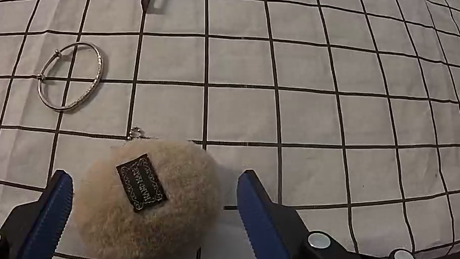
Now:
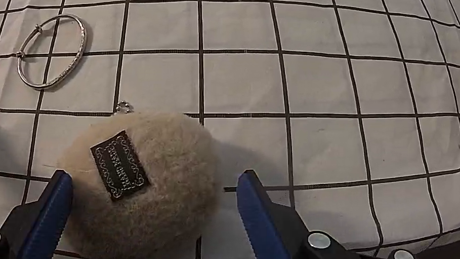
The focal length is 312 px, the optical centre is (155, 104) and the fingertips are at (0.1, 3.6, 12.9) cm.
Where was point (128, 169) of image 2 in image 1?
[150, 186]
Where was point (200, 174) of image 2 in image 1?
[207, 193]
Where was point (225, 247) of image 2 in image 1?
[222, 257]
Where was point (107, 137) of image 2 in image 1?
[130, 159]
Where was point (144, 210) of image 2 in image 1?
[161, 220]
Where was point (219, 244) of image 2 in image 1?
[216, 254]
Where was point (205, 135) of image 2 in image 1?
[211, 161]
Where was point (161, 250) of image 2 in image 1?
[171, 255]
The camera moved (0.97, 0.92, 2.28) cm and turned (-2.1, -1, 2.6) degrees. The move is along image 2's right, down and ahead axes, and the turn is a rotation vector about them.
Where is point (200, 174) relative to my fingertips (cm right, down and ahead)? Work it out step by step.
Same point in image 1: (207, 193)
Lens distortion: too large to triangulate
Depth: about 11.7 cm
Right of the camera = (x - centre x) * depth / focal length = (200 - 155) * 11.7 / 312 = 1.7 cm
Down from the camera = (y - centre y) * depth / focal length = (174 - 104) * 11.7 / 312 = 2.6 cm
Offset = (right, down, depth) - fingertips = (1.7, 2.6, 11.7) - (0.1, 3.6, 12.9) = (1.6, -1.0, -1.2) cm
Between the fingers? maybe
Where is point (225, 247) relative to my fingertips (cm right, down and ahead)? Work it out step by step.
Same point in image 1: (222, 257)
Lens distortion: too large to triangulate
Depth: about 13.2 cm
Right of the camera: about 3.3 cm
Down from the camera: about 6.6 cm
Offset = (right, down, depth) - fingertips = (3.3, 6.6, 13.2) - (0.1, 3.6, 12.9) = (3.2, 3.0, 0.3) cm
Between the fingers? no
